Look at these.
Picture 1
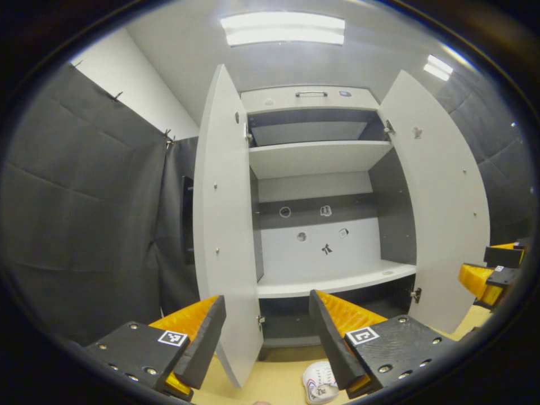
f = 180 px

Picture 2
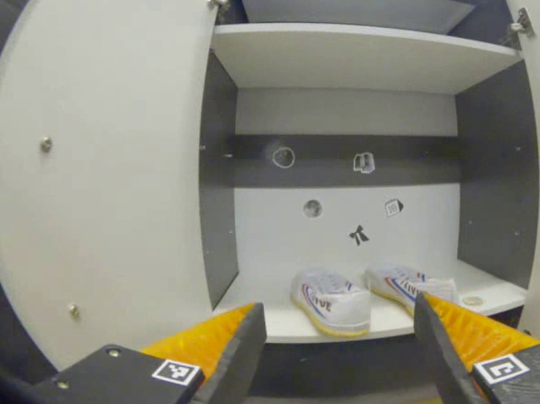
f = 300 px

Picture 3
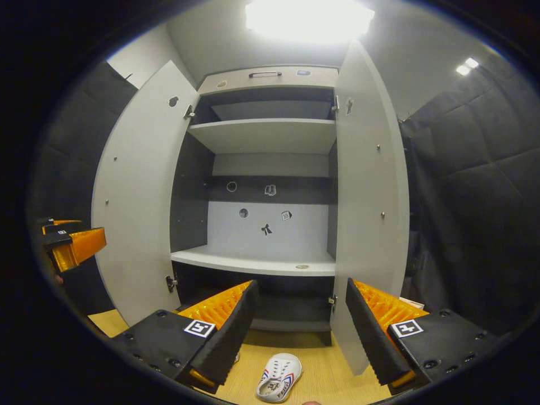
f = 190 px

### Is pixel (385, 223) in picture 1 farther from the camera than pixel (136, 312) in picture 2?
Yes.

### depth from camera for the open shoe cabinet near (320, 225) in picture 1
Roughly 24.9 inches.

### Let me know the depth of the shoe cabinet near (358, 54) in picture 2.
Roughly 15.1 inches.

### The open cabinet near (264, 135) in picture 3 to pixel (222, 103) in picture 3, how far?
Roughly 9.2 inches.

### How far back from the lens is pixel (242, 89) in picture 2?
Roughly 21.6 inches.

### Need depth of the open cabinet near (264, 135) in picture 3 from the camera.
Roughly 22.0 inches.

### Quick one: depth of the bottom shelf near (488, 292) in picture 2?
Roughly 14.7 inches.

